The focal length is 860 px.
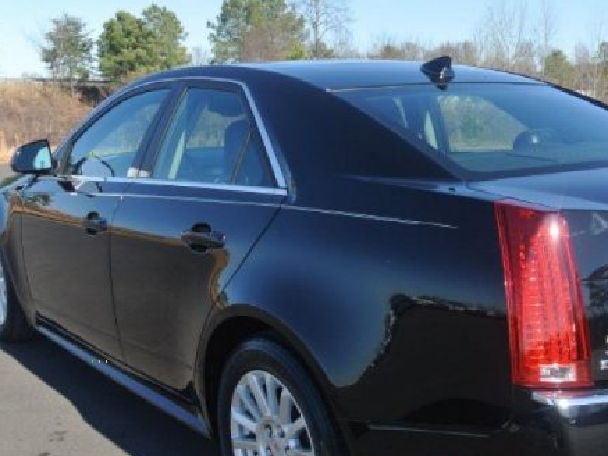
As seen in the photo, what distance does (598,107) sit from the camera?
3.83 meters

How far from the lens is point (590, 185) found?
256 cm

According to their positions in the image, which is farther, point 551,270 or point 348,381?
point 348,381

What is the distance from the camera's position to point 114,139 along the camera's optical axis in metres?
4.59

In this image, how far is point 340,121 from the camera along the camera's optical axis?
3.11 metres

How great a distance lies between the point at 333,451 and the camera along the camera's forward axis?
9.04ft

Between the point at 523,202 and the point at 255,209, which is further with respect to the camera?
the point at 255,209

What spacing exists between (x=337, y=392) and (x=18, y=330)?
3.79 meters

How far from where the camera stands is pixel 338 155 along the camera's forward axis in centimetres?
301

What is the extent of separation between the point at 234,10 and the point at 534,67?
130 ft

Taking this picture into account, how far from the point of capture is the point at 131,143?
14.2 ft

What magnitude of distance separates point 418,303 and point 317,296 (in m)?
0.42

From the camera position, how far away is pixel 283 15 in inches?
2063

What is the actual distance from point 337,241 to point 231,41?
64.3m

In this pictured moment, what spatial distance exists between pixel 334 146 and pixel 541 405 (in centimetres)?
124

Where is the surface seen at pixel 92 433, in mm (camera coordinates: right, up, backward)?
(-1061, -1033, -4374)

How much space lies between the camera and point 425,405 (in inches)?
96.7

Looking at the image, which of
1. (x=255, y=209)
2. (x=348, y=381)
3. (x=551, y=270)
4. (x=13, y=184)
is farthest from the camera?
(x=13, y=184)

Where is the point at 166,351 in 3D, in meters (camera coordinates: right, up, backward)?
(-0.58, -0.52, -3.69)

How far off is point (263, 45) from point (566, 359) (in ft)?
144

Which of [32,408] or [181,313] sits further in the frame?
[32,408]

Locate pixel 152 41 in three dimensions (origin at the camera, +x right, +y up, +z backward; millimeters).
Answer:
(-9857, 12187, -58615)

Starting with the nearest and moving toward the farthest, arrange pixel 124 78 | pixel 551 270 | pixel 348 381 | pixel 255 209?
pixel 551 270
pixel 348 381
pixel 255 209
pixel 124 78
